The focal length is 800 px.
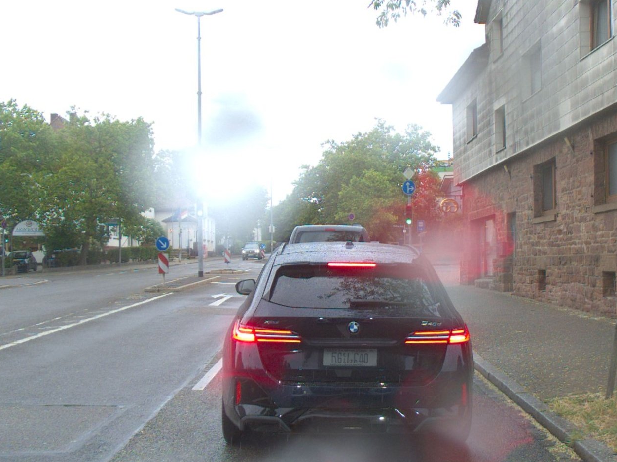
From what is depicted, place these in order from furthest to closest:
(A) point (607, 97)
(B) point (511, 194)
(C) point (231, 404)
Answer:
(B) point (511, 194)
(A) point (607, 97)
(C) point (231, 404)

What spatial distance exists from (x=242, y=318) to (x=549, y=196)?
575 inches

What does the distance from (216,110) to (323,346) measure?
2786 cm

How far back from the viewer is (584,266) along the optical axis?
607 inches

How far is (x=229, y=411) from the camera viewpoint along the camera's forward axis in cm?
529

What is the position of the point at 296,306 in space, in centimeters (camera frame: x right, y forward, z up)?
(-8, 526, -48)

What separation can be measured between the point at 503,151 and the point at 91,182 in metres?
39.9

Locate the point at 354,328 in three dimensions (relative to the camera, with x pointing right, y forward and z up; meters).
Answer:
(0.30, 5.26, -0.62)

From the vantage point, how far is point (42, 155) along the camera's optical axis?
58.9m

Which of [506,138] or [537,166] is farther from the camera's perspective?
[506,138]

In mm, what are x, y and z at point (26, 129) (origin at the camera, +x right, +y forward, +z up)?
(-19721, 57043, 6784)

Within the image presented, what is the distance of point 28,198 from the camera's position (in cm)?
5565

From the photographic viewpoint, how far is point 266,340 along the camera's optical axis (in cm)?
533

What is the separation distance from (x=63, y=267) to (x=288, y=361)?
5503cm

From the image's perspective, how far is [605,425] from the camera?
605 centimetres

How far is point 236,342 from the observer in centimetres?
532

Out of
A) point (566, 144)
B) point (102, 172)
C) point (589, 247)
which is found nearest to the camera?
point (589, 247)

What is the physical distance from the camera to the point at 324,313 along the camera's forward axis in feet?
17.5

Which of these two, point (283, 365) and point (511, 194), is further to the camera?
point (511, 194)

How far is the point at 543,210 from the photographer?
18.8 m

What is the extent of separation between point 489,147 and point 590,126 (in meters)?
6.88

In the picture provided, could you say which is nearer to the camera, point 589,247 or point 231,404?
point 231,404

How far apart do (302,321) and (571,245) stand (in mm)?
12386
